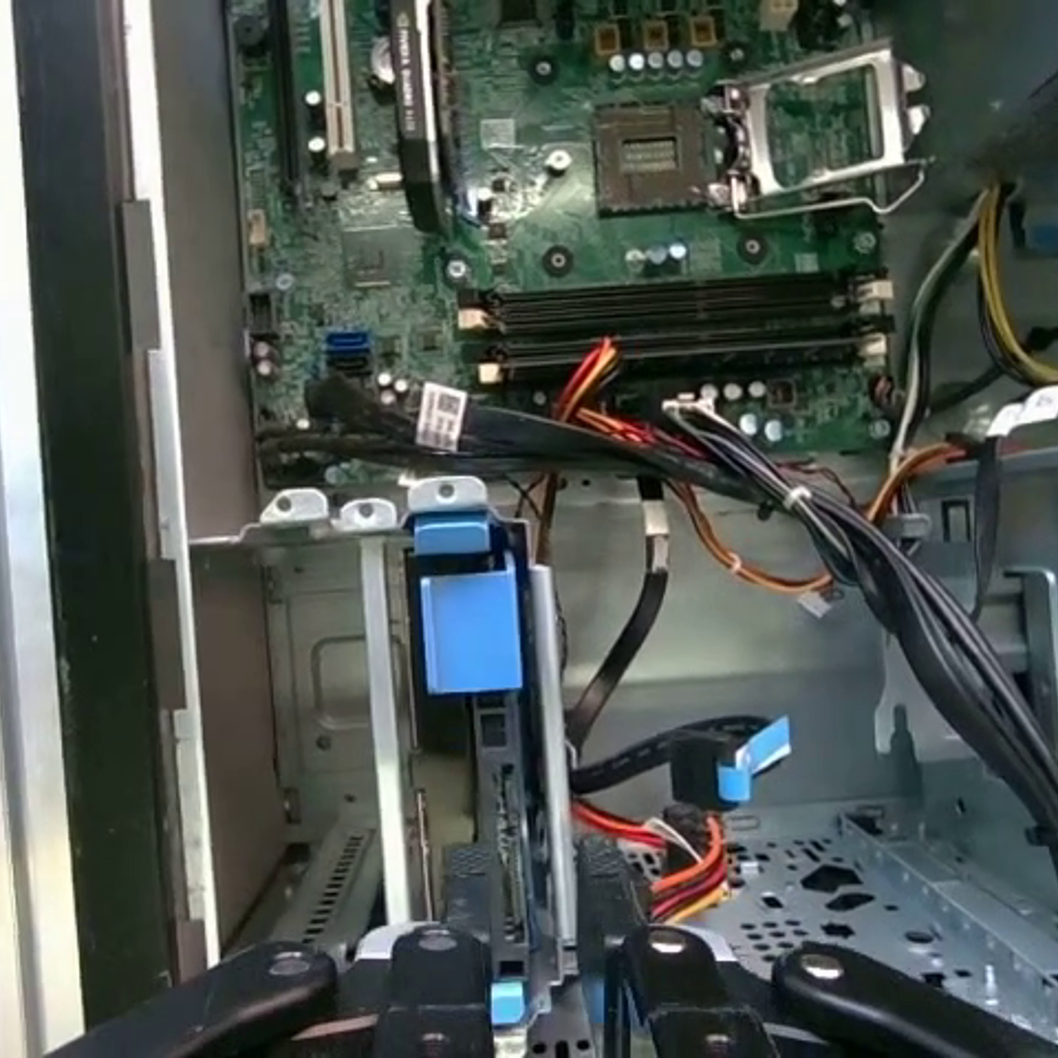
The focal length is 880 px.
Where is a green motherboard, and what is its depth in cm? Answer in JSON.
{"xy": [580, 144], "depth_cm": 33.5}
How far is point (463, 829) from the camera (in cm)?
19.9
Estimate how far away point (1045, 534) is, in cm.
24.9
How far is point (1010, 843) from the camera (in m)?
0.282
